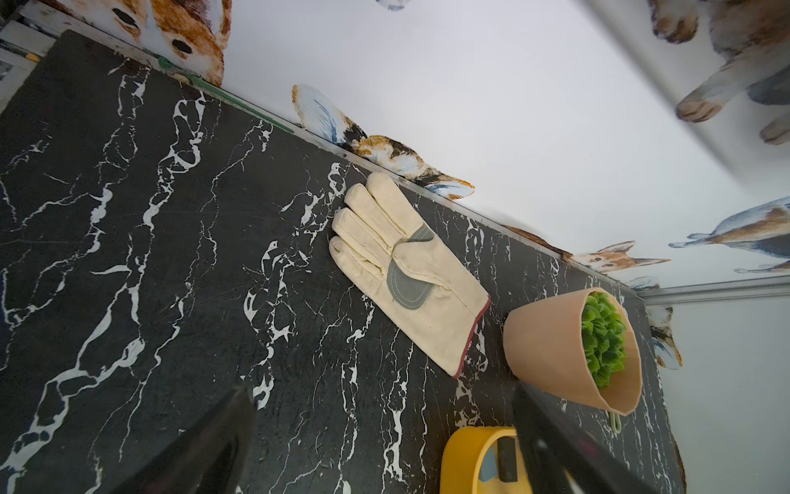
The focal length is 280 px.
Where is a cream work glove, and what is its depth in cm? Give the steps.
Location: (388, 251)
Endpoints: (344, 199), (468, 345)
Size in pixels = √((468 - 344)² + (345 - 199)²) = 192 px
True size ≈ 24.3 cm
Distance = focal length · true size / size in pixels = 280 · 24.3 / 192 = 35.4 cm
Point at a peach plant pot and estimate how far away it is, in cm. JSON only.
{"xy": [541, 338], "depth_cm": 35.3}
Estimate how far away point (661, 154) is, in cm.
33.1
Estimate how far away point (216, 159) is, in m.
0.284
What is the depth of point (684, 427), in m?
0.621
